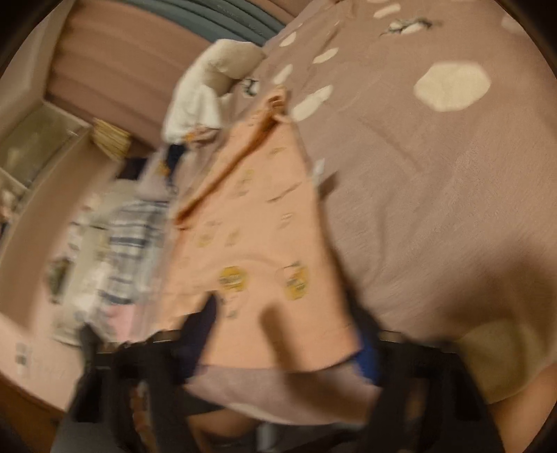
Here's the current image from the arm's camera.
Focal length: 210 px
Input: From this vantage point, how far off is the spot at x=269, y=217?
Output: 0.193 m
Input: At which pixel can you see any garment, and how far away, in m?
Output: x=251, y=223, 0.215 m
